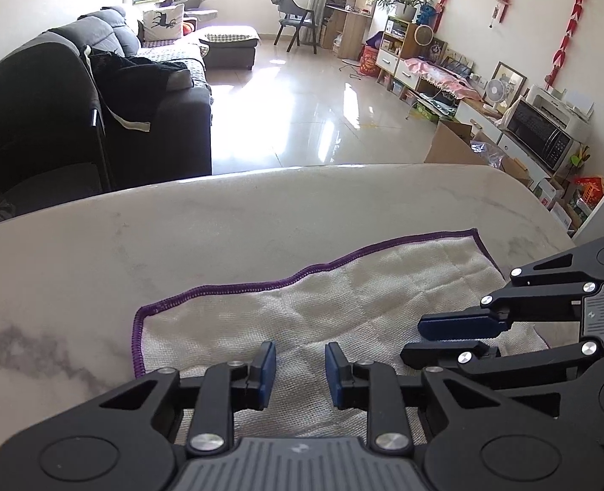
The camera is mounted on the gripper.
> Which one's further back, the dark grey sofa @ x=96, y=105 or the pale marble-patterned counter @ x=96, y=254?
dark grey sofa
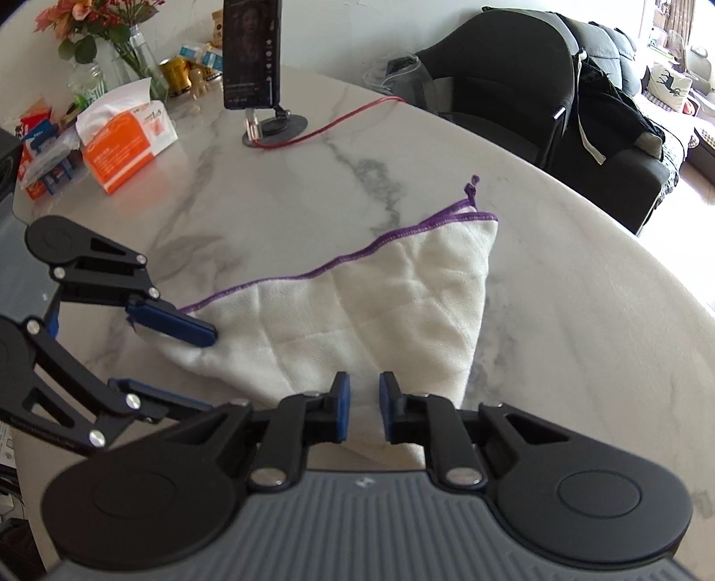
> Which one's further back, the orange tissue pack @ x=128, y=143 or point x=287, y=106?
point x=287, y=106
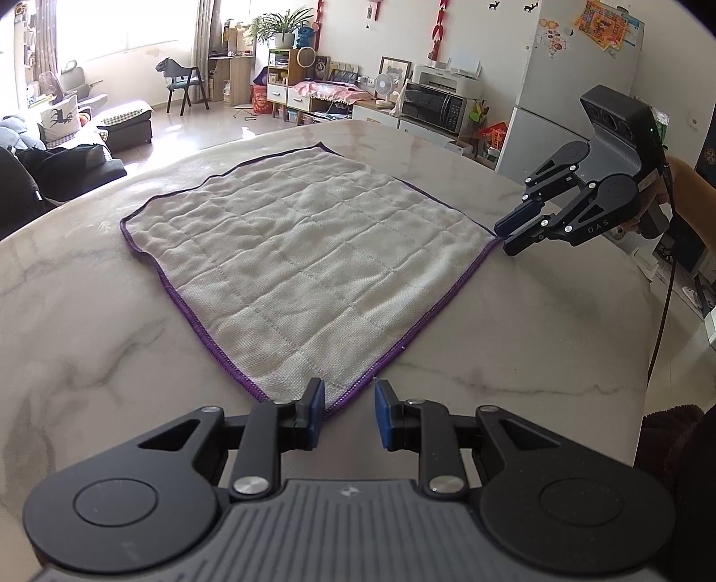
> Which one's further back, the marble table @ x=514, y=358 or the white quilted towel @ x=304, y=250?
white quilted towel
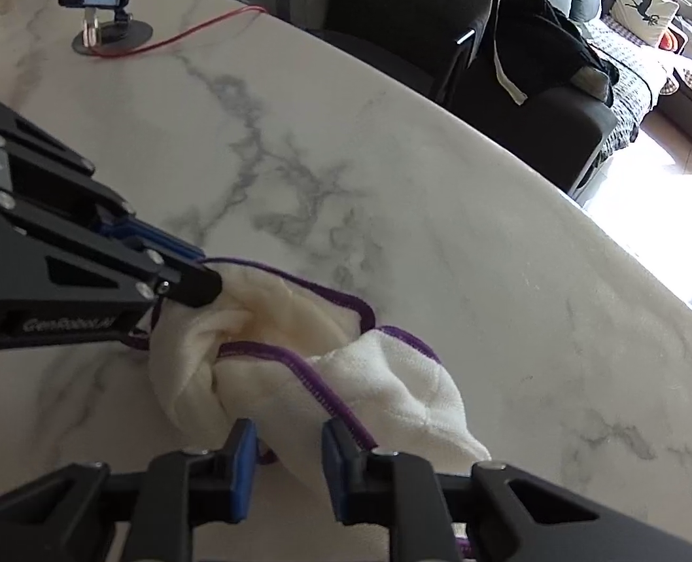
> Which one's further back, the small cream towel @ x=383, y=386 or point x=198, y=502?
small cream towel @ x=383, y=386
